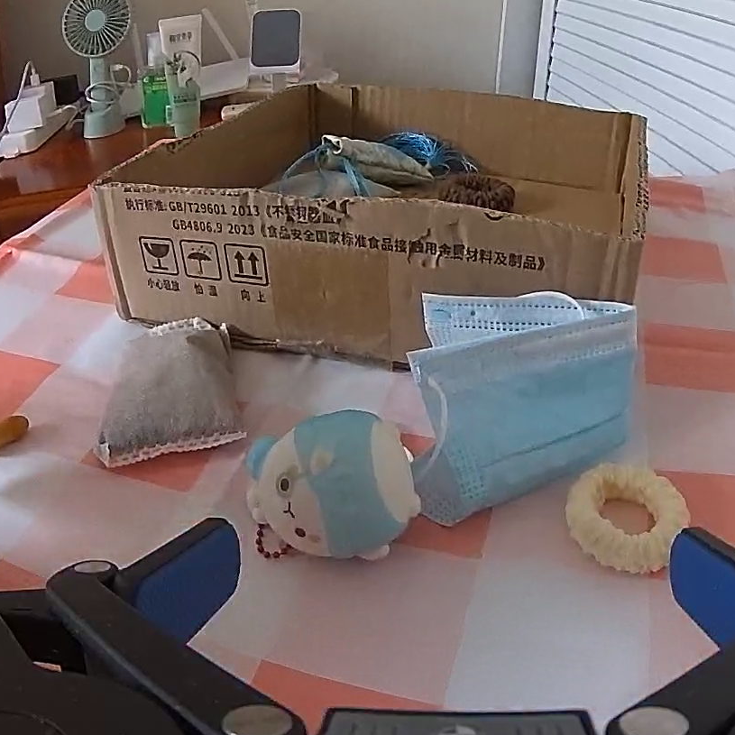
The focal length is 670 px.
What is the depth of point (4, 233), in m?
0.622
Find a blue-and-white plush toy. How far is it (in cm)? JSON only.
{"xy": [332, 485], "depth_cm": 19.0}
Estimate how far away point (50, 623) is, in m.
0.074
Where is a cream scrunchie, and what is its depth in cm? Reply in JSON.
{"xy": [612, 546], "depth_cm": 20.9}
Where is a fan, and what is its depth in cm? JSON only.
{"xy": [96, 17], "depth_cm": 70.0}
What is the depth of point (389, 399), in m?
0.284
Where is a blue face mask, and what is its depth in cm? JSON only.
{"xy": [527, 383], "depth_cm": 23.4}
